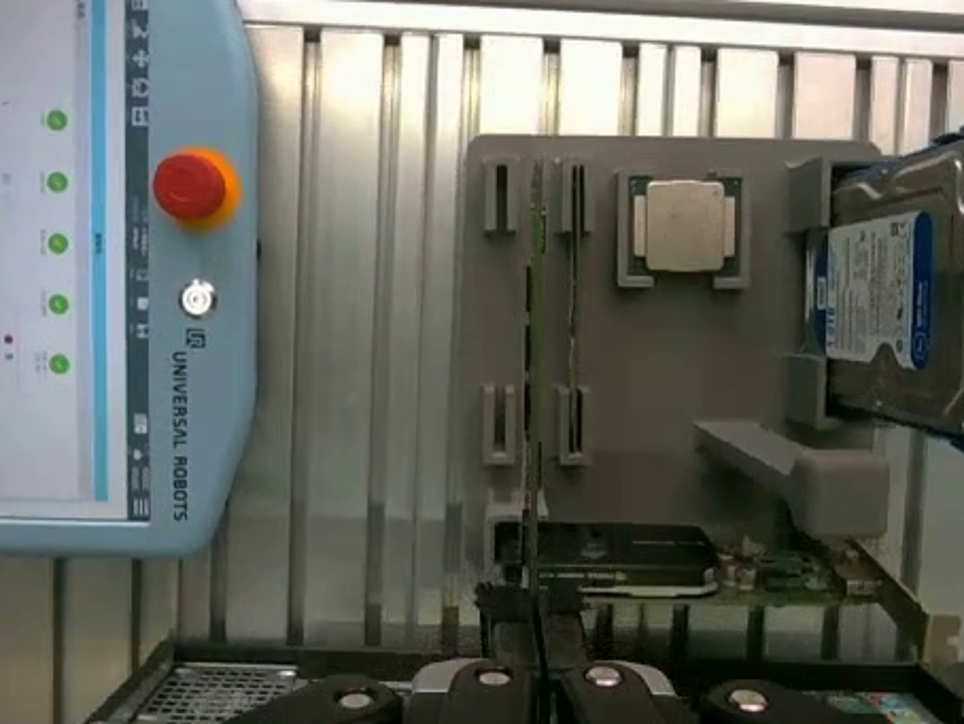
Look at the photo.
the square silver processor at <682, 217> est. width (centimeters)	5.0
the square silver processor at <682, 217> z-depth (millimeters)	403
